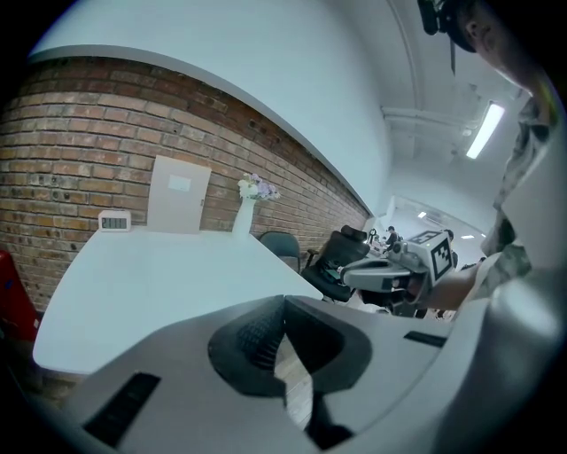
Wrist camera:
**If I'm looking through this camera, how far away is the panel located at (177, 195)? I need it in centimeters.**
49 centimeters

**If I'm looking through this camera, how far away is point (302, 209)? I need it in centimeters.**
119 centimeters

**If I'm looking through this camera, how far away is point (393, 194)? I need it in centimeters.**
256 centimeters

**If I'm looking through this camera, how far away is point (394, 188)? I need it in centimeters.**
252 centimeters

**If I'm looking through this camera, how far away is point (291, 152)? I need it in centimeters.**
88 centimeters

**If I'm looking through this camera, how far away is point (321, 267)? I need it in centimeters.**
147 centimeters

